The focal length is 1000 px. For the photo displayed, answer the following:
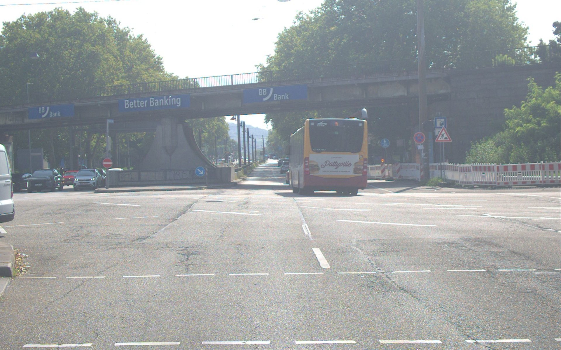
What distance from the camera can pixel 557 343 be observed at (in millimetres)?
8186

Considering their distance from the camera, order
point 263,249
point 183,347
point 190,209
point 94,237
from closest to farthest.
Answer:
point 183,347 → point 263,249 → point 94,237 → point 190,209

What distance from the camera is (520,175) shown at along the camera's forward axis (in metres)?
43.9

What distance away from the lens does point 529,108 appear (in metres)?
55.3

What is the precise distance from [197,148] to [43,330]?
204ft

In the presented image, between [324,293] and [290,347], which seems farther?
[324,293]

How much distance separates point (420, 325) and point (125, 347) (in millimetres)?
2791

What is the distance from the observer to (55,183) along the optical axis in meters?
70.0

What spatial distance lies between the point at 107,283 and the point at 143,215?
13.7 meters

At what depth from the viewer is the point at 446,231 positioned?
2020cm

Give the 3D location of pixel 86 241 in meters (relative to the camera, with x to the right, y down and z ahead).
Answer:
(-3.68, 1.33, 19.22)

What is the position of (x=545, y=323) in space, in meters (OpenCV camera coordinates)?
(2.49, 1.42, 9.37)

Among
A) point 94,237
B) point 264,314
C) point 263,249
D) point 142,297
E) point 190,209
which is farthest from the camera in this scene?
point 190,209

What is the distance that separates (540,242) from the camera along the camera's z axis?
17.4 m

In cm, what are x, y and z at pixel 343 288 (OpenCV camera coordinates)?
(75, 136, 1169)

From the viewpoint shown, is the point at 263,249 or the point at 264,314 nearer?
the point at 264,314

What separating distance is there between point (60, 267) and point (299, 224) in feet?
29.5

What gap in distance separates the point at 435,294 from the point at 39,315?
14.2 feet

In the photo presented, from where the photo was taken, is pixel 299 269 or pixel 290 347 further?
pixel 299 269

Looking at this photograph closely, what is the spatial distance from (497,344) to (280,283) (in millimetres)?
4628

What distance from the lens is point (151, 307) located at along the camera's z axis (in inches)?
408

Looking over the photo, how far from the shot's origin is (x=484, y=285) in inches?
464

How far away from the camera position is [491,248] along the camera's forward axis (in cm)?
1656
